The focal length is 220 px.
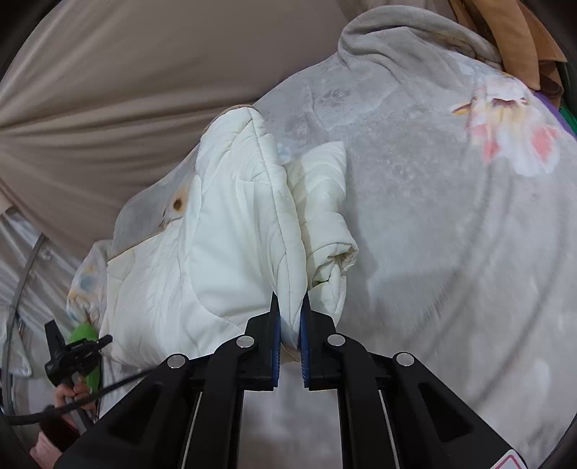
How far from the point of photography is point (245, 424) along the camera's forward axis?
0.180 metres

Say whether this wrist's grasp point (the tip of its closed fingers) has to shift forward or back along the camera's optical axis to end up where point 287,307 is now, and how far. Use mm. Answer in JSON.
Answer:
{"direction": "back", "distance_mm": 27}

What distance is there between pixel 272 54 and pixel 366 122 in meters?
0.325

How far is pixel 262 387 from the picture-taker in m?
0.062

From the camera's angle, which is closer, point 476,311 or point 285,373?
point 476,311

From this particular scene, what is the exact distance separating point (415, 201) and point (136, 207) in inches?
30.72

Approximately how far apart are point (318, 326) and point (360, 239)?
0.501ft

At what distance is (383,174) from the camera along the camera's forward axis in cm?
23.9

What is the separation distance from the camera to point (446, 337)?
13.1 centimetres

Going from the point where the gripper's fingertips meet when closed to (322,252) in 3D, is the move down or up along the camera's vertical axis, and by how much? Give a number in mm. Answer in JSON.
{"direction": "up", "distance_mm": 30}

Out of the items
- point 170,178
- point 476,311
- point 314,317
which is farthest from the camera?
point 170,178

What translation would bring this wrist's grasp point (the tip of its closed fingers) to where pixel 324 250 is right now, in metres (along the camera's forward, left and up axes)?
(0.000, -0.019, 0.031)

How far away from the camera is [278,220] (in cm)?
11.8

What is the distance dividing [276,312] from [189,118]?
0.590 metres

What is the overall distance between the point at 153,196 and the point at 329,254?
69.9 cm

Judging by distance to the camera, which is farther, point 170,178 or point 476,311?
point 170,178

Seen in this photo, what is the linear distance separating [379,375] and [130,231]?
0.800 m

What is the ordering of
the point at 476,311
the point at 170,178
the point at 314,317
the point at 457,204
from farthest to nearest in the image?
the point at 170,178 → the point at 457,204 → the point at 476,311 → the point at 314,317

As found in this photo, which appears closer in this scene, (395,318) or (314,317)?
(314,317)

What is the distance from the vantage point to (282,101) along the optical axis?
0.427 meters

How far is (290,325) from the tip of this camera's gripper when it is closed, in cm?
2.9

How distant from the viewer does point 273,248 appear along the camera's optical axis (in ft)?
0.380

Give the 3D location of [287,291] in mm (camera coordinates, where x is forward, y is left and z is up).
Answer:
(105, 1, -23)

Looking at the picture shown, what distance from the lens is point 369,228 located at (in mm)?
221

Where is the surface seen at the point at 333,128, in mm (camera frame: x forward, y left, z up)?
(314, -67, 177)

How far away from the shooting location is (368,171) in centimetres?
25.3

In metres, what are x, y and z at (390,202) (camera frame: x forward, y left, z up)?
(0.220, -0.107, 0.042)
